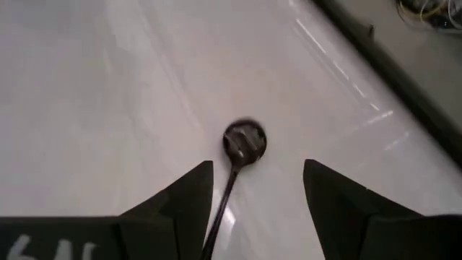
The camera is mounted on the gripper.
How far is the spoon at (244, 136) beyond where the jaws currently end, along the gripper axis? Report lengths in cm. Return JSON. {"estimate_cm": 10.9}
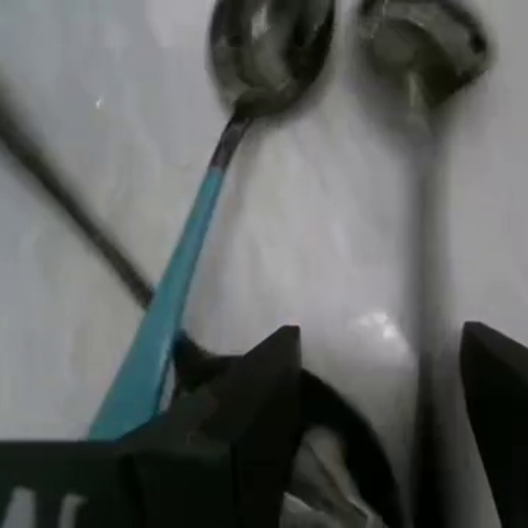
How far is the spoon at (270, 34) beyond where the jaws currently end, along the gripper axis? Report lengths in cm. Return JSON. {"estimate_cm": 5.3}
